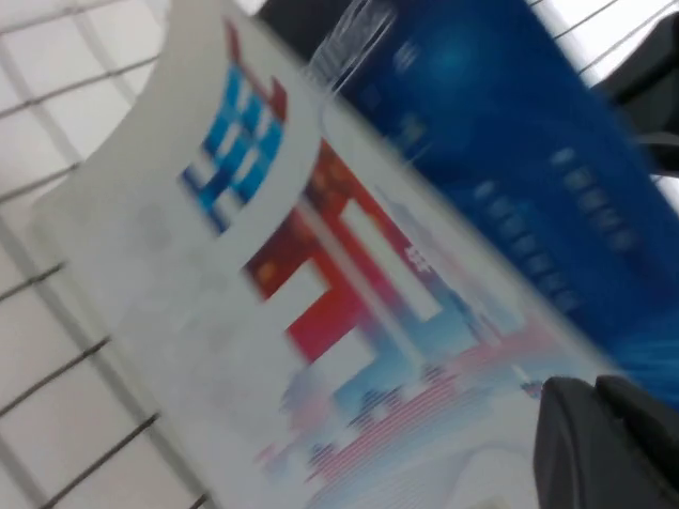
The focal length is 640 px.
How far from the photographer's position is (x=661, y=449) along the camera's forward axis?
3.47 inches

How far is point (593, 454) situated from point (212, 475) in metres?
0.26

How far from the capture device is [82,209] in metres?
0.34

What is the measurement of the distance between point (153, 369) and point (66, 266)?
7.0 cm

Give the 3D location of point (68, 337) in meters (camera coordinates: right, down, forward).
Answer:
(-0.134, 0.041, 0.321)

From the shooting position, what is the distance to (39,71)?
37.5 cm

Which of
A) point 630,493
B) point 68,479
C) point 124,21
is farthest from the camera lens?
point 124,21

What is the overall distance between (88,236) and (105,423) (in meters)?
0.10

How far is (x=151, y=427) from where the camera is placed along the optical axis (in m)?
0.31

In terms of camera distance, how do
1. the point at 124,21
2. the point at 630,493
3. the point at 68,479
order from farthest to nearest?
the point at 124,21, the point at 68,479, the point at 630,493

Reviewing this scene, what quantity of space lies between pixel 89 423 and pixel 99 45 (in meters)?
0.23

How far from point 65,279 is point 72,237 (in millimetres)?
22

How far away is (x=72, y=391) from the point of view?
310 mm

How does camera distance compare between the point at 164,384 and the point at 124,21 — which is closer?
the point at 164,384

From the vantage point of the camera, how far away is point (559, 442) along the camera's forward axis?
0.319 ft

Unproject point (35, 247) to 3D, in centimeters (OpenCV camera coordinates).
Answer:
(-15.6, -0.4, 33.3)

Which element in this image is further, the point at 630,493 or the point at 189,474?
the point at 189,474

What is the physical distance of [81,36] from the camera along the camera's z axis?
397 millimetres

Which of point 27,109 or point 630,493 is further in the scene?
point 27,109

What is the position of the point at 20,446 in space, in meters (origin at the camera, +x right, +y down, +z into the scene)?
(-0.142, 0.086, 0.289)

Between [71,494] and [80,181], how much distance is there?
159 millimetres

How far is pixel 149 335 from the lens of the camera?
327mm

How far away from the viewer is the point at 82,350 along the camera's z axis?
1.050 ft
